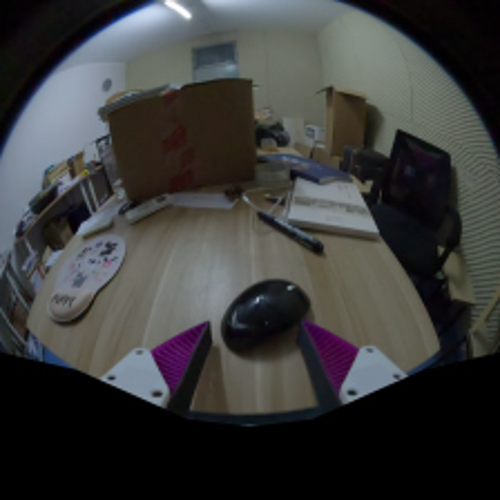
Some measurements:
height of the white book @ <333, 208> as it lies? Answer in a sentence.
I'd say 1.8 cm.
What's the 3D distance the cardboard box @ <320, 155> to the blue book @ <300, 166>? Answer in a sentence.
I'd say 194.6 cm.
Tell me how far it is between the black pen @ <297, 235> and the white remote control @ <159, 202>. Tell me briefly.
Somewhere around 35.6 cm.
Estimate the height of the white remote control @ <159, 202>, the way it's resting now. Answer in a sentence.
Its top is 1.9 cm up.
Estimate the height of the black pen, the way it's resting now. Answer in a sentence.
It stands 1.6 cm high.
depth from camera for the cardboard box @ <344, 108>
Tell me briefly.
Roughly 140.6 cm.
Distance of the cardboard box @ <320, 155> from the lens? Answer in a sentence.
Its depth is about 212.7 cm.
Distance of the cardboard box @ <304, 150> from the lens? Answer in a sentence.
The depth is 252.0 cm.
